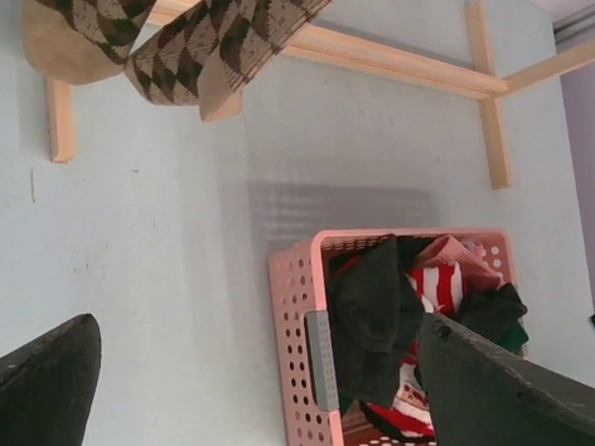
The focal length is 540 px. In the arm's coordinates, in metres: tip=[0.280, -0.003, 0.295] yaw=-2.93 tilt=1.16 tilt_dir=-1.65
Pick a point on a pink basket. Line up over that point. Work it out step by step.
Pink basket: pixel (337, 442)
Where the gripper would land: (37, 352)
Error right in the picture: about 0.212 m
Error up in the picture: about -0.071 m
Picture right, in the arm's axes = (cos(yaw), sin(yaw)) = (cos(-2.93), sin(-2.93)) = (-0.978, -0.210)
Picture up, in the arm's axes = (-sin(yaw), cos(yaw)) = (0.210, -0.978)
Move = error right * picture right + error up * picture up = 0.212 * (-0.978, -0.210) + (-0.071) * (0.210, -0.978) = (-0.222, 0.025) m
Goal = tip + move = (0.280, -0.003) + (-0.222, 0.025) = (0.058, 0.022) m
Length of the move = sqrt((-0.222)^2 + 0.025^2) = 0.223 m
Lined up to begin with (within 0.02 m)? 0.223 >= 0.02, so no
